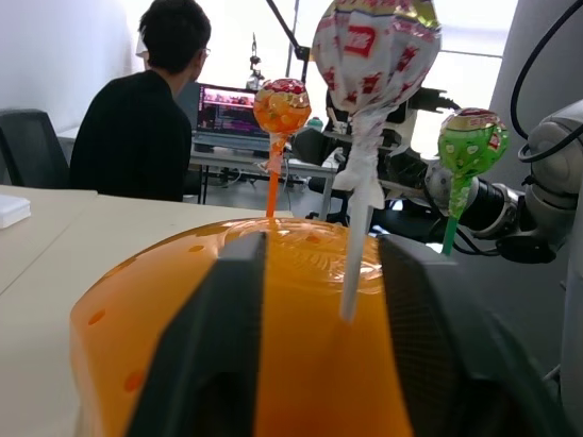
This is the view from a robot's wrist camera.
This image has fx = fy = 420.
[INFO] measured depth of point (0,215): 600 mm
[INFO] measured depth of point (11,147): 1012 mm
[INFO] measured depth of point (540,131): 407 mm
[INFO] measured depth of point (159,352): 71 mm
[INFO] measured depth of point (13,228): 609 mm
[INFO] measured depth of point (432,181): 464 mm
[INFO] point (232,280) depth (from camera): 76 mm
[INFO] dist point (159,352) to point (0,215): 662 mm
